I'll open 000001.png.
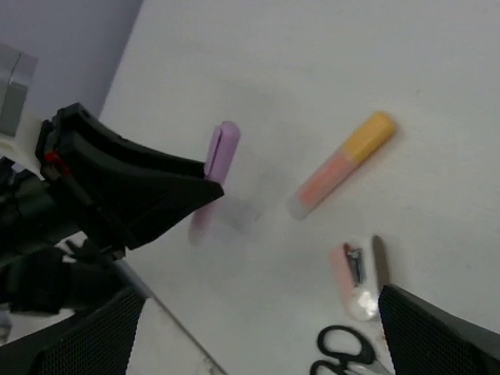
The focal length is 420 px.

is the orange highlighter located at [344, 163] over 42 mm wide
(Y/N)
N
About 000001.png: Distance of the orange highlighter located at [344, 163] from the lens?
The depth is 347 mm.
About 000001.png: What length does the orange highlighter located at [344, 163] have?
It's about 123 mm long.
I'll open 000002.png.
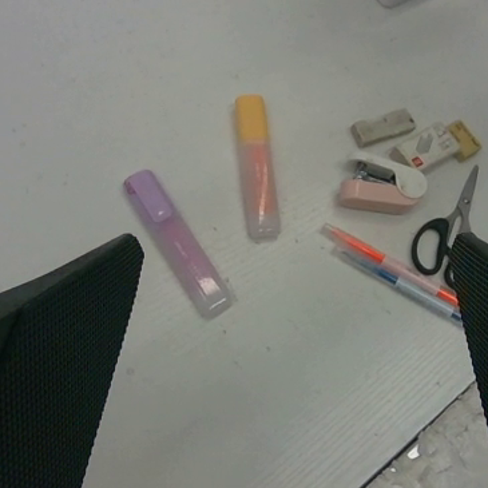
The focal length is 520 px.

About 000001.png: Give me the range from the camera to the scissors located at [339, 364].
Roughly 331 mm from the viewpoint.
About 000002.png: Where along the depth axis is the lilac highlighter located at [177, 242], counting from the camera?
Roughly 366 mm from the viewpoint.
